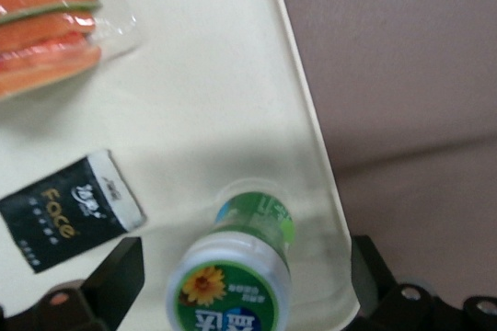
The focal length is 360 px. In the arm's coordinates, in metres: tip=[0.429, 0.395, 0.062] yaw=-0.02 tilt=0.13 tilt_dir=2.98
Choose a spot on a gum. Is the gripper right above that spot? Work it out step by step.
Gum: pixel (236, 288)
Going straight down, the gripper lands at: (250, 239)
Error right in the picture ≈ -0.004 m
Error up in the picture ≈ -0.013 m
Picture right, in the arm's axes = (cos(yaw), sin(yaw)) = (cos(-0.02), sin(-0.02)) = (1.000, -0.020)
Picture up, in the arm's axes = (-sin(yaw), cos(yaw)) = (0.020, 1.000)
Move = error right * picture right + error up * picture up = -0.004 * (1.000, -0.020) + (-0.013) * (0.020, 1.000) = (-0.004, -0.013) m
Target = tip + move = (0.429, 0.395) + (-0.004, -0.013) = (0.425, 0.382) m
Length of the move = sqrt((-0.004)^2 + (-0.013)^2) = 0.014 m
Lined up (within 0.02 m)? 0.014 < 0.02, so yes
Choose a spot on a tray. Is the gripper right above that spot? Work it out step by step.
Tray: pixel (203, 80)
Going straight down, the gripper lands at: (250, 239)
Error right in the picture ≈ -0.042 m
Error up in the picture ≈ 0.069 m
Picture right, in the arm's axes = (cos(yaw), sin(yaw)) = (cos(-0.02), sin(-0.02)) = (1.000, -0.020)
Picture up, in the arm's axes = (-sin(yaw), cos(yaw)) = (0.020, 1.000)
Move = error right * picture right + error up * picture up = -0.042 * (1.000, -0.020) + 0.069 * (0.020, 1.000) = (-0.041, 0.070) m
Target = tip + move = (0.429, 0.395) + (-0.041, 0.070) = (0.388, 0.465) m
Length of the move = sqrt((-0.041)^2 + 0.070^2) = 0.081 m
Lined up (within 0.02 m)? 0.081 >= 0.02, so no
